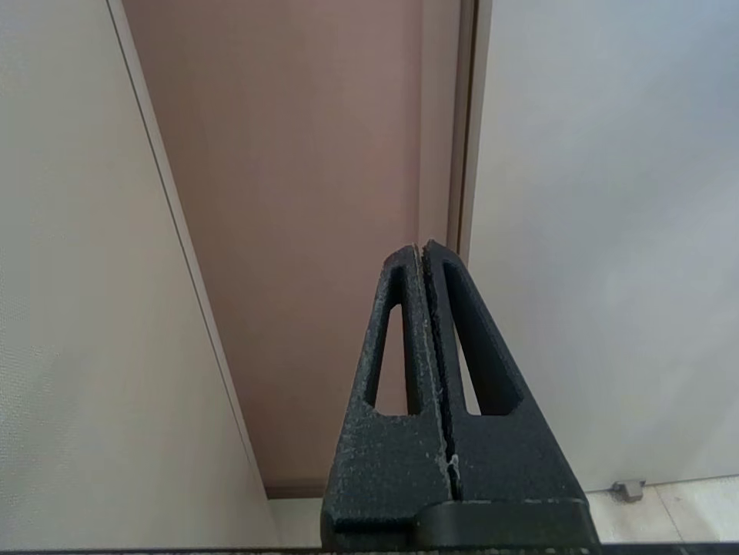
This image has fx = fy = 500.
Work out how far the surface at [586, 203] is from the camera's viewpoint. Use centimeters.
52.2 centimeters or so.

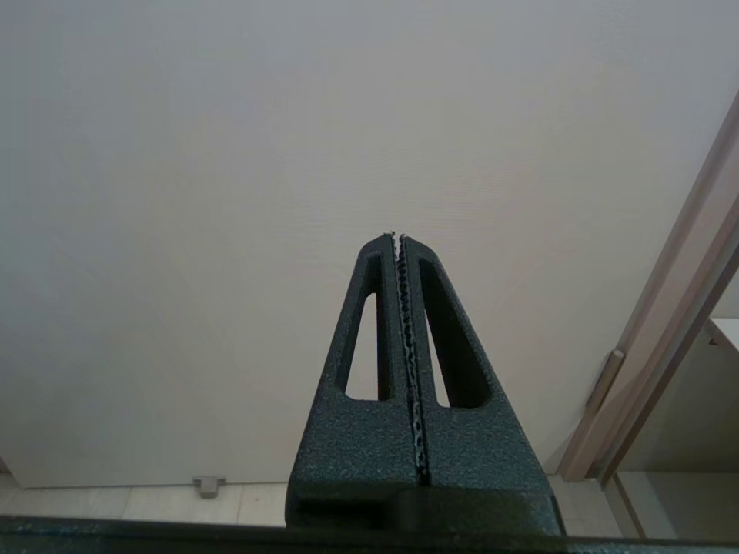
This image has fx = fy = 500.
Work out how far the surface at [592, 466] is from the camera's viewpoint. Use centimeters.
86.1 centimeters or so.

